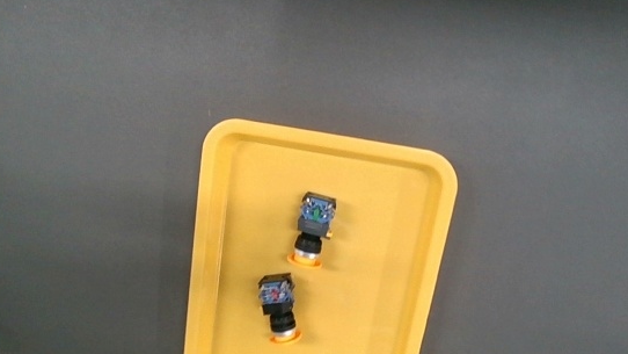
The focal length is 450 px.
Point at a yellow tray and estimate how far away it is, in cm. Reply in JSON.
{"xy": [360, 312], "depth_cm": 52.0}
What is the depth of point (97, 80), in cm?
50.8
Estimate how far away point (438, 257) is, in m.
0.463
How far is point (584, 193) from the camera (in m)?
0.458
